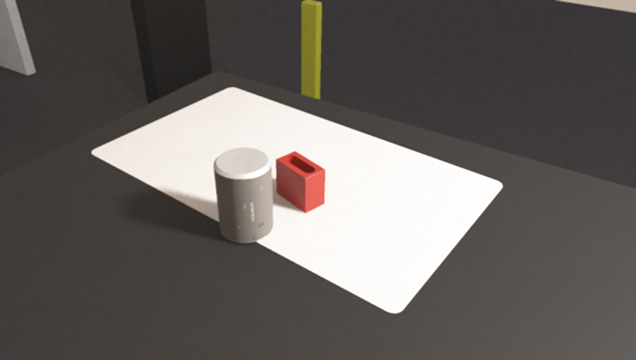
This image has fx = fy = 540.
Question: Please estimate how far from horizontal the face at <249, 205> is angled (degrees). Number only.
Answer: 90

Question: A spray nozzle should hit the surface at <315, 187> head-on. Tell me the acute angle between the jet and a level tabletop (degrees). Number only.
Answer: 0

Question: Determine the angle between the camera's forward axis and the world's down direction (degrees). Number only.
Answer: 56

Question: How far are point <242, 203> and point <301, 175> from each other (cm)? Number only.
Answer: 11

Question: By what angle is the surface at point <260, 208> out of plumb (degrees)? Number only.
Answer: 0

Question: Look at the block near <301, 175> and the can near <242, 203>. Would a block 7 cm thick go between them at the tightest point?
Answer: no

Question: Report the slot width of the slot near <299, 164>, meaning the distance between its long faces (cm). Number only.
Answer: 2

